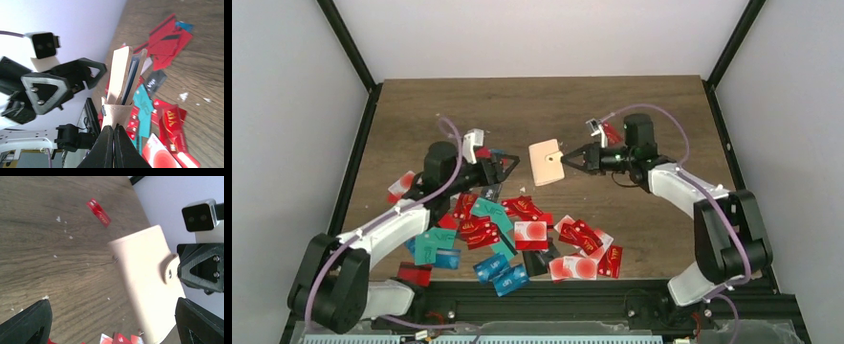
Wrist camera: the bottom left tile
How far are the pincers' tips from the card holder near x=146, y=285? No need to be exact. Answer: 65 millimetres.
After going 700 millimetres forward, am I still short of the red card near x=98, y=212? True or false? Answer: False.
gripper to the red card near x=98, y=212: go left or go right? Answer: Left.
